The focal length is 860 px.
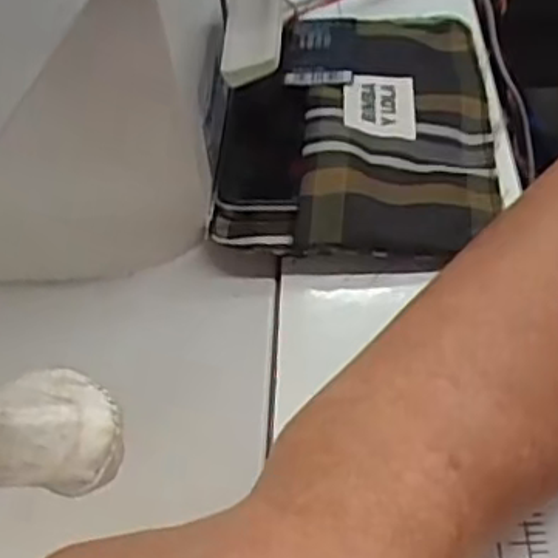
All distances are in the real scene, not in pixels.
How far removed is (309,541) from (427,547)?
2.9cm

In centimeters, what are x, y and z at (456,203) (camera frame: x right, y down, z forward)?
(7.6, -3.2, 36.3)

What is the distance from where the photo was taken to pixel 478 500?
218 millimetres

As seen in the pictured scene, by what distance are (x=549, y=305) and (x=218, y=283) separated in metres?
0.149

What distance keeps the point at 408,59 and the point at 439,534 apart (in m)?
0.298

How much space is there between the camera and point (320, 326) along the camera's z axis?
0.348 metres

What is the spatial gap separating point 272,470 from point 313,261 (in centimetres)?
13.0

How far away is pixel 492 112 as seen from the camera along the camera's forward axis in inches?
16.33

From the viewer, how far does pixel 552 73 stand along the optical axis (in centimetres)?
134.2

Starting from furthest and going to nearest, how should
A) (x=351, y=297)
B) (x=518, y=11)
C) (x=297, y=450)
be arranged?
1. (x=518, y=11)
2. (x=351, y=297)
3. (x=297, y=450)

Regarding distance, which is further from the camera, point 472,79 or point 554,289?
point 472,79

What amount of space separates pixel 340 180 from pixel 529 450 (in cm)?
16.5

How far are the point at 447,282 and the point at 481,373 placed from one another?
47 mm

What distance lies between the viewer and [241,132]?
1.313ft

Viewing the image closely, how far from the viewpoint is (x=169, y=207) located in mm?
358

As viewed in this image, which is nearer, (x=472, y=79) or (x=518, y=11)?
(x=472, y=79)

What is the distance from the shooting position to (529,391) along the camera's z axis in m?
0.236

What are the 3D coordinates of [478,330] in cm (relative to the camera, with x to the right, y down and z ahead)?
(5.9, 1.5, 25.0)

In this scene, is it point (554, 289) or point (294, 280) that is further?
point (294, 280)

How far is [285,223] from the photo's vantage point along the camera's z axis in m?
0.363

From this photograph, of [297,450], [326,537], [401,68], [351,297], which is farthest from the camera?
[401,68]

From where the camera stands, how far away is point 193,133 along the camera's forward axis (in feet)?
1.164

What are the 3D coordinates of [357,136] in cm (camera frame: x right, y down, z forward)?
(3.6, -6.4, 38.8)
